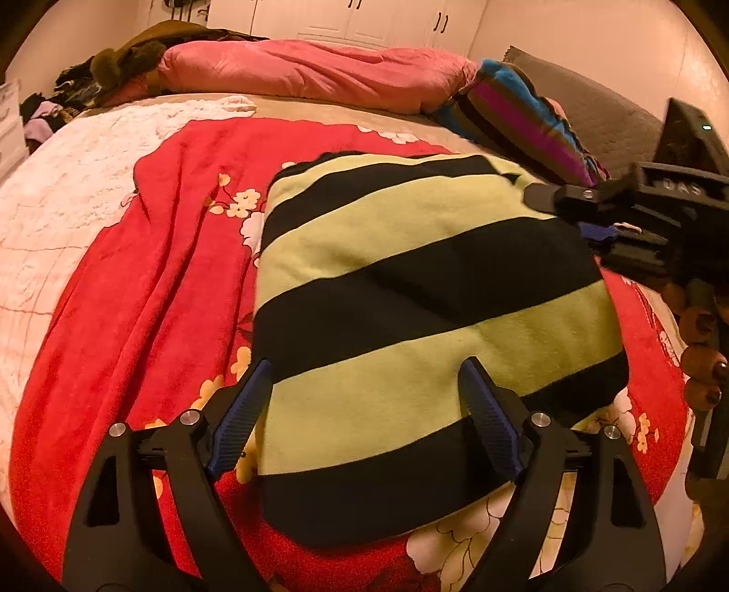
Quick one: depth of pixel column 483, row 329?
1. 111 millimetres 2. 233 millimetres 3. 77 millimetres 4. 161 millimetres
1
In terms of distance to the camera, which is greater: pixel column 307, row 218 or pixel column 223, row 211?
1. pixel column 307, row 218 2. pixel column 223, row 211
2
Pixel column 488, row 363 or pixel column 199, row 438, which one's closer?
1. pixel column 488, row 363 2. pixel column 199, row 438
2
which of pixel column 187, row 401 and pixel column 352, row 109 does the camera see from farther away
1. pixel column 187, row 401 2. pixel column 352, row 109
2
